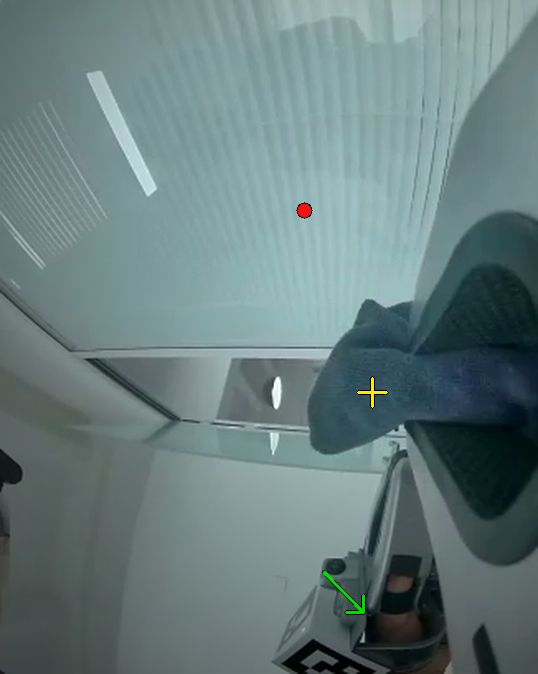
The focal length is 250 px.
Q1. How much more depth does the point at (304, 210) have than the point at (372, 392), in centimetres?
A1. Approx. 33.2 centimetres

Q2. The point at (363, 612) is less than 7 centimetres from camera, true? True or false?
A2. False

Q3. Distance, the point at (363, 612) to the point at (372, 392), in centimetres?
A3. Approx. 15.0 centimetres

